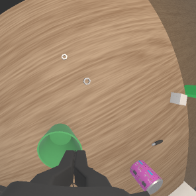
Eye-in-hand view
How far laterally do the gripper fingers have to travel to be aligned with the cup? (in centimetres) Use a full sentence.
In the left-right direction, the cup is displaced from the claw by 6.5 cm to the left.
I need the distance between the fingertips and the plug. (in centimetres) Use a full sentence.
The plug is located 36.8 cm from the end effector's fingertips.
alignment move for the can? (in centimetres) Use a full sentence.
Depth aside, aligning with the can needs a move of 19.6 cm to the right and 17.0 cm down.
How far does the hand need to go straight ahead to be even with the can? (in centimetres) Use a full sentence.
The can lies ahead of the gripper tips, along the gripper axis, by 16.1 cm.
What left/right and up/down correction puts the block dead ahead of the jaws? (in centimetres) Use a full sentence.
To face the block head-on, the hand should translate 31.8 cm to the right and 6.7 cm up.
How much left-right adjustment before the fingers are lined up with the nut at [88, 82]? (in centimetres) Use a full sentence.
To be in line with the nut at [88, 82], the fingertips should slide 1.8 cm to the right.
